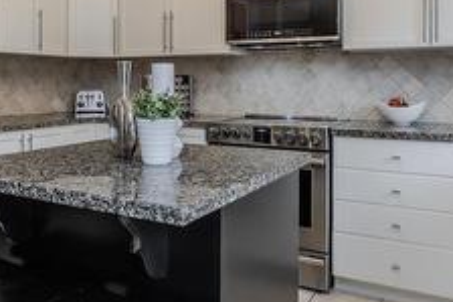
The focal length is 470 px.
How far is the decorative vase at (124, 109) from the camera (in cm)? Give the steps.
Edge pixels: (119, 59), (125, 159)
Real size ≈ 33.8 cm
Size in the image = √((125 - 119)² + (159 - 59)²) = 100 px
Distance from the camera = focal length · real size / size in the image = 470 · 33.8 / 100 = 158.9 cm
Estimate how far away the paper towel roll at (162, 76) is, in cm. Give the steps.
Edge pixels: (162, 62), (162, 94)
Real size ≈ 14.4 cm
Size in the image = 94 - 62 = 32 px
Distance from the camera = focal length · real size / size in the image = 470 · 14.4 / 32 = 211.5 cm
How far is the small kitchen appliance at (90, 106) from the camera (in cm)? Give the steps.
Edge pixels: (73, 105), (107, 105)
Real size ≈ 29.3 cm
Size in the image = 107 - 73 = 34 px
Distance from the camera = focal length · real size / size in the image = 470 · 29.3 / 34 = 405.0 cm
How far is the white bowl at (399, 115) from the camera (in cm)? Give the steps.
Edge pixels: (378, 109), (425, 108)
Real size ≈ 29.0 cm
Size in the image = √((425 - 378)² + (109 - 108)²) = 47 px
Distance from the camera = focal length · real size / size in the image = 470 · 29.0 / 47 = 290.0 cm
